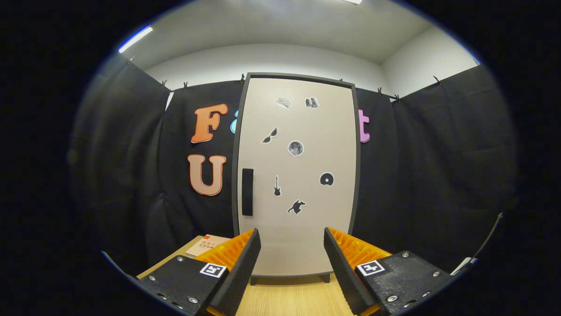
Input: Is point (218, 195) or point (324, 183) the nearer one?
Output: point (324, 183)
Input: Need depth of point (391, 231) from the camera. [centimeters]
Output: 88.1
Input: Tell me the distance between the camera and point (372, 96). [centimeters]
Output: 107.6
Input: From this vantage point, how far off is point (198, 221)? [centimeters]
Output: 93.1
Input: Measure how far point (198, 221) and point (197, 180) are from each other. [centimeters]
Output: 35.0
Input: Tell me how far into the scene point (421, 146) sits, measured from the camera. [centimeters]
Output: 76.2
Input: How far apart, point to point, are point (372, 96) and point (421, 146)? [centimeters]
Output: 64.4
Input: Give me the depth of point (197, 180). [centimeters]
Output: 96.6
